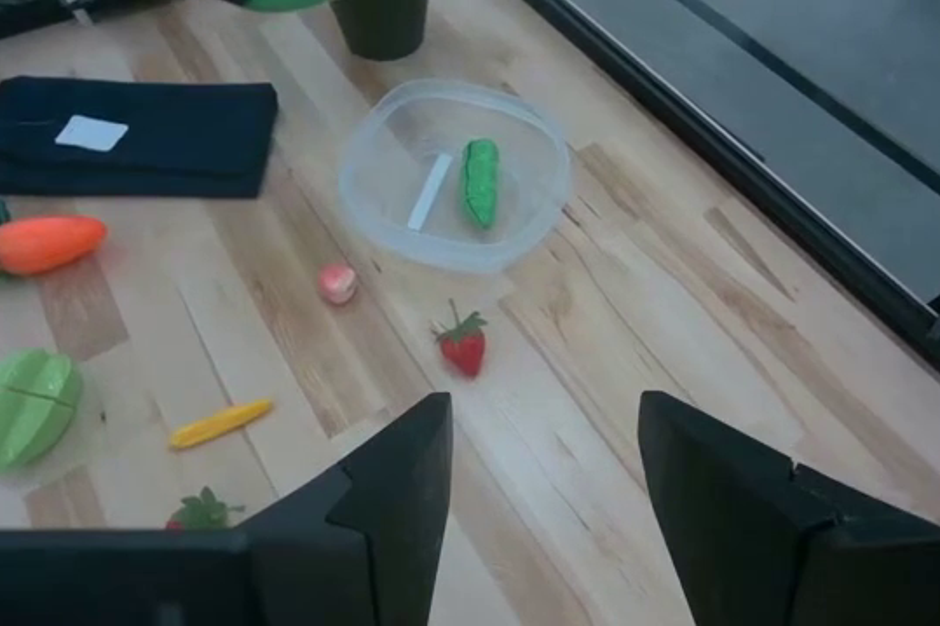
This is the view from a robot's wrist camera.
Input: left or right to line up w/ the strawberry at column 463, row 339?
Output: Left, I think.
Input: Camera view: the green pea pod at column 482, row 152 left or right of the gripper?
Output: Easy: left.
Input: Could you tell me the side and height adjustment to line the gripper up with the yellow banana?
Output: Adjust 18.5 cm left and 14.2 cm down.
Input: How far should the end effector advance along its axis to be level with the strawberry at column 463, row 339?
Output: Around 26.9 cm to go.
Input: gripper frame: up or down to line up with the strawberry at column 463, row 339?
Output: Shift down.
